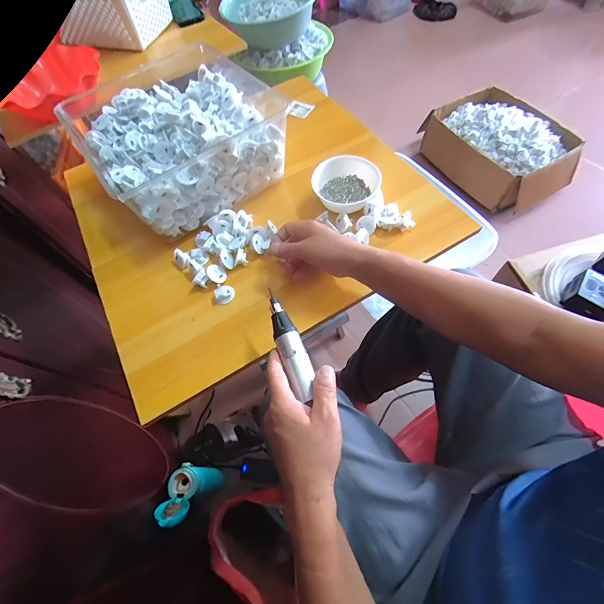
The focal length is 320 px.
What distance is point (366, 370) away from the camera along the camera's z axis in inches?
26.62

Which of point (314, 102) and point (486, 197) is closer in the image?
point (314, 102)

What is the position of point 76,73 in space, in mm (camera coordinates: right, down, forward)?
(-499, -506, 710)

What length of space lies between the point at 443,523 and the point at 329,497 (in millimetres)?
210

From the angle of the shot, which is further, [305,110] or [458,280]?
[305,110]

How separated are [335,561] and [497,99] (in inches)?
54.25

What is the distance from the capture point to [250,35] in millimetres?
911

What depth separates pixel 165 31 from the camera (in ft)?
2.68

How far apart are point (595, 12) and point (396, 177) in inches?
74.25

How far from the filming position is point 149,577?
0.48 metres

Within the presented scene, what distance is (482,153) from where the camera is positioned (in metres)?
1.04

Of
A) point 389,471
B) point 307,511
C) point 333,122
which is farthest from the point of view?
point 333,122

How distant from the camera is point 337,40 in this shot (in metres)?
1.59

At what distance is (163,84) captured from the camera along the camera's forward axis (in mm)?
579

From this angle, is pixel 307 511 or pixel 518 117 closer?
pixel 307 511

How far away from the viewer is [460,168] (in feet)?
3.59

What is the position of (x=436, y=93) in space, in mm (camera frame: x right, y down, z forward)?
(806, -1251, 1922)

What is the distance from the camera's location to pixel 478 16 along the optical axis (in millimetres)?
1528

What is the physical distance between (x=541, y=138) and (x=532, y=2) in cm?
96.5

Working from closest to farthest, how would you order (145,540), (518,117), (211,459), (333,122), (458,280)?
(458,280) < (145,540) < (333,122) < (211,459) < (518,117)

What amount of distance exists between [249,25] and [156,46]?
27.3 cm

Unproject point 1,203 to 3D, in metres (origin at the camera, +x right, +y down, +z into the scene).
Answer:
(-0.571, -0.188, 0.610)

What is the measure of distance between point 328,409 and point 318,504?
7.9 cm
